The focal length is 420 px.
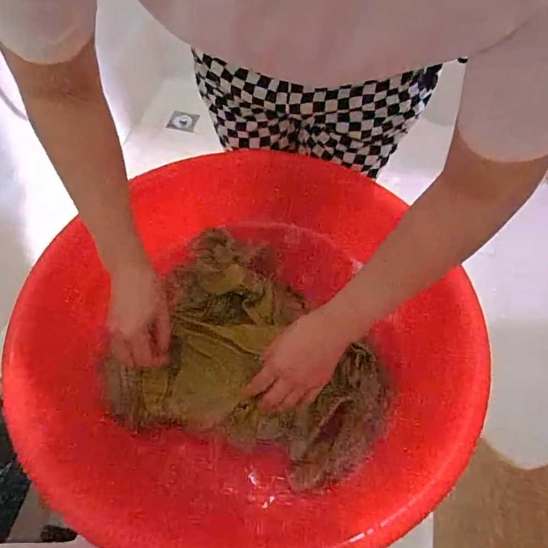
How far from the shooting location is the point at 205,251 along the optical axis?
66.4 centimetres

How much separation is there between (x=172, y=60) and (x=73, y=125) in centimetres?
134.3

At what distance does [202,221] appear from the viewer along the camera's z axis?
67.4 centimetres

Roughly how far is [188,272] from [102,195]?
0.212 metres

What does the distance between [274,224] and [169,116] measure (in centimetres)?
115.0

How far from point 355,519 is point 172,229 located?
0.462 metres

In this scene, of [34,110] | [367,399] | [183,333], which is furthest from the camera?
[183,333]

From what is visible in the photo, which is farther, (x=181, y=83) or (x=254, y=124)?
(x=181, y=83)

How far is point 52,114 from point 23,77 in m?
0.038

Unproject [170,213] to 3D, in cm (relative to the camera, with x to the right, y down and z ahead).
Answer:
(-16.2, -9.5, 65.9)

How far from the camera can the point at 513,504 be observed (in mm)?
621

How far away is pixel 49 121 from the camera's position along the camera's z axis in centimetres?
42.1

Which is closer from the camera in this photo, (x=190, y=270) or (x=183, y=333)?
(x=183, y=333)

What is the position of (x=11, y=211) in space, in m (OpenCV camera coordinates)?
(-0.625, -0.148, 1.002)

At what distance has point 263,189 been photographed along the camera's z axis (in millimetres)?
690

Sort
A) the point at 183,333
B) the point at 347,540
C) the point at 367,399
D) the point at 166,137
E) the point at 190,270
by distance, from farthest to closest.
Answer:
the point at 166,137, the point at 190,270, the point at 183,333, the point at 367,399, the point at 347,540

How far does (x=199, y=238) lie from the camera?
66.7 centimetres

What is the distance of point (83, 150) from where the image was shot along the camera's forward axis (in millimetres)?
443

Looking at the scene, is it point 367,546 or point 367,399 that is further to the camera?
point 367,399

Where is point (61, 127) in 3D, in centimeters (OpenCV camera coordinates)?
(-21.6, -14.9, 42.7)

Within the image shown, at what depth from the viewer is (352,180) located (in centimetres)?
66.0

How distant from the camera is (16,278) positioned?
1.004m

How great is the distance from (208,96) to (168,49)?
3.637 ft
